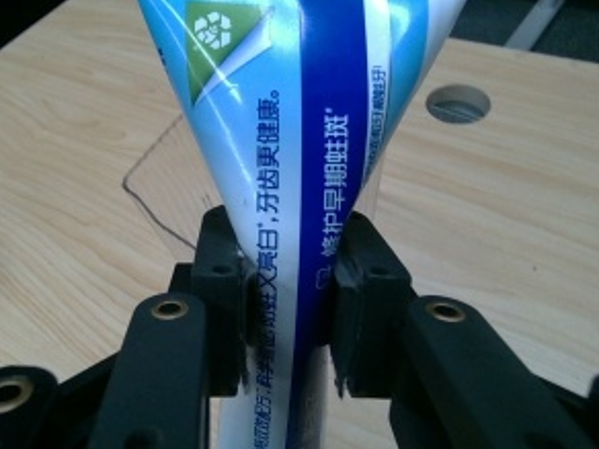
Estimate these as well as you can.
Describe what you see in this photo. A black two-jawed gripper is squeezing a blue and white tube with Chinese writing on it. Behind it is a light wood-patterned tabletop with a round hole in it. A clear, see-through item with a dark line along its edge is on the table behind the tube.
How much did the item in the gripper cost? Can't tell from the photo.
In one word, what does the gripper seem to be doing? Gripping
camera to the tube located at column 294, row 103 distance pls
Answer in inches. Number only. 2.9
